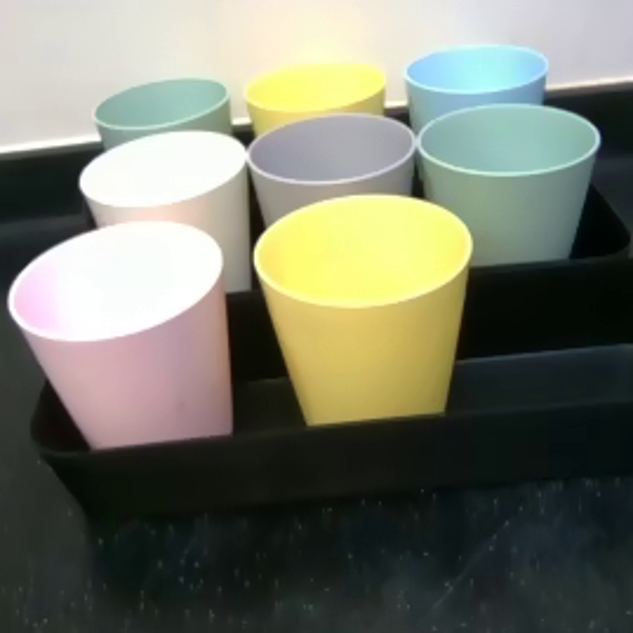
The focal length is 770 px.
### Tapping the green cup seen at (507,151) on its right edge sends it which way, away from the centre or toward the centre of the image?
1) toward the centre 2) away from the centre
1)

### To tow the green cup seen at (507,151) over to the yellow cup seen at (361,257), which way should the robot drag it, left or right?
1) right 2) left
2)

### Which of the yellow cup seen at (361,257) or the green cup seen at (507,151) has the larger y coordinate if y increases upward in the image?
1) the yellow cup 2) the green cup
2)

